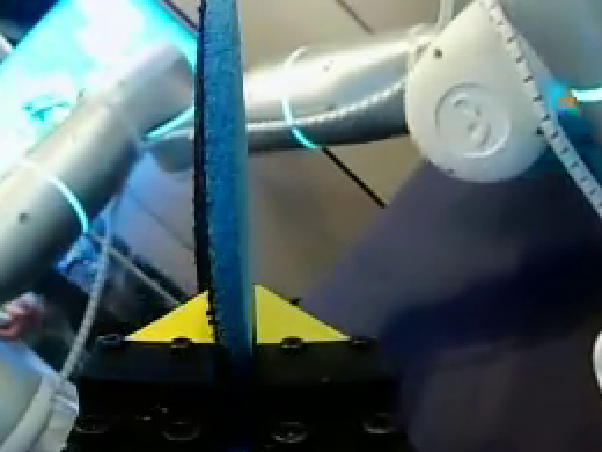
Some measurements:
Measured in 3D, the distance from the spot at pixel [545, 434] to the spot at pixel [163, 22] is 177 cm.
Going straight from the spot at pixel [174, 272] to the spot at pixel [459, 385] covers 191 cm.
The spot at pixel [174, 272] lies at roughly 231 cm from the camera.
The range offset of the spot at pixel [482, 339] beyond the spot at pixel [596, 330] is 13 cm.
